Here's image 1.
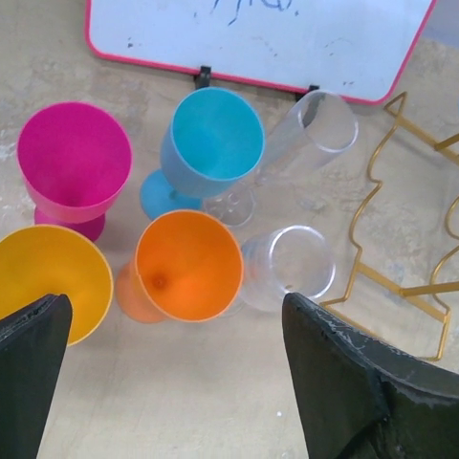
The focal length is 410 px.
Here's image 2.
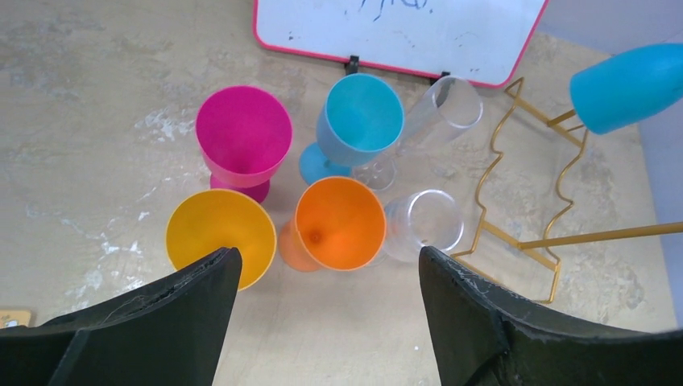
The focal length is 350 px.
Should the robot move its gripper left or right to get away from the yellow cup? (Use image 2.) Right.
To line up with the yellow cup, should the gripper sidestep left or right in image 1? Left.
